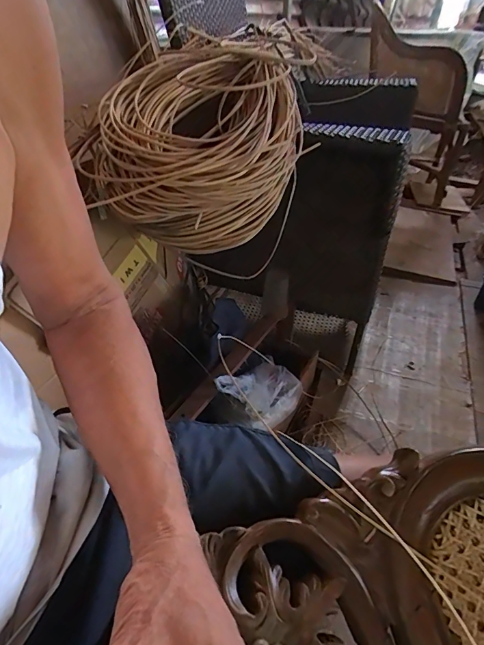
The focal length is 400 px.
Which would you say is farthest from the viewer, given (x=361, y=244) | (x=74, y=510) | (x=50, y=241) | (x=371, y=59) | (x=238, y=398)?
(x=371, y=59)

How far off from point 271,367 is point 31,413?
1.993ft

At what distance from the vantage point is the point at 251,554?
337 millimetres

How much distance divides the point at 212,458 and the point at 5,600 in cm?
19.1

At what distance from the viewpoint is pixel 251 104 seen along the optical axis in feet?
2.194

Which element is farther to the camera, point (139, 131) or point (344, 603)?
point (139, 131)

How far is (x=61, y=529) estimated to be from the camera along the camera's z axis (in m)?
0.298

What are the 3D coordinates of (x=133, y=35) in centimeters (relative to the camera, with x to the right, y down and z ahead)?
(-28.4, -75.3, 104.1)

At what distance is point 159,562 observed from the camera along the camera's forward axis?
0.236 m

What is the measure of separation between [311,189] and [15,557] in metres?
0.772

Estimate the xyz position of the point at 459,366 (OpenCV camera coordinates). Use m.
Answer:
(0.604, 0.122, 1.100)

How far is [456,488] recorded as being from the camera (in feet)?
1.173

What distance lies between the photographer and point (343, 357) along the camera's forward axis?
1.215 meters

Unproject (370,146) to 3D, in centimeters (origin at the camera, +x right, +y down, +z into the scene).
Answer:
(22.7, -31.0, 69.8)

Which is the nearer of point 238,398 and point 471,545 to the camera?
point 471,545

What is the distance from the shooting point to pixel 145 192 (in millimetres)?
513

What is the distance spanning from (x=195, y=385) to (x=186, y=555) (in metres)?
0.533

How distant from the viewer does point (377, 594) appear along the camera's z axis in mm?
335

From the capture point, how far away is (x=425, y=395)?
3.407 feet

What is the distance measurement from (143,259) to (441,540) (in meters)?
0.721

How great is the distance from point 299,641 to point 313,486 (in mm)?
118

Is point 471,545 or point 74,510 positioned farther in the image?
point 471,545

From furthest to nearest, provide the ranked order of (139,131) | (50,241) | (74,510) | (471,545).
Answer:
(139,131), (471,545), (74,510), (50,241)
